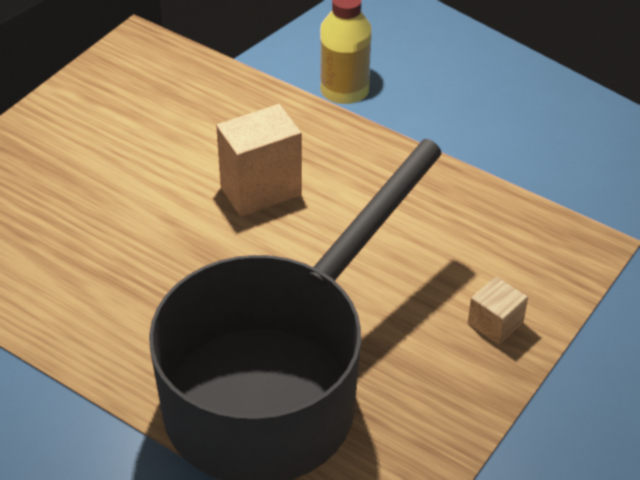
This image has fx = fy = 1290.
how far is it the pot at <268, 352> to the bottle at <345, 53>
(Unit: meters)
Roughly 0.36 m in a straight line.
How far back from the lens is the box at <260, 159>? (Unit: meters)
1.22 m, roughly.
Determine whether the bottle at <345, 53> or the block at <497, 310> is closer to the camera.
That's the block.
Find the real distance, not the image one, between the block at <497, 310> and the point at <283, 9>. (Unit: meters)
Roughly 1.99 m in a straight line.
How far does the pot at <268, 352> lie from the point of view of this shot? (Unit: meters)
1.14 m or so.
